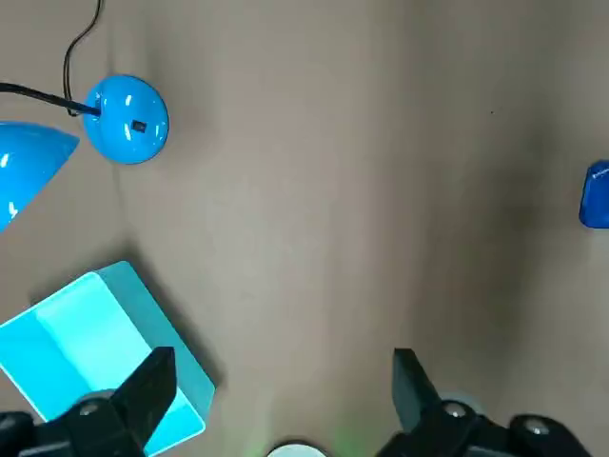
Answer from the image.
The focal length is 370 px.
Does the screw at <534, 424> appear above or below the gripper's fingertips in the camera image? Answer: below
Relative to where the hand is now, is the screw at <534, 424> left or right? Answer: right
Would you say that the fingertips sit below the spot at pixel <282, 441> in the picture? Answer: no
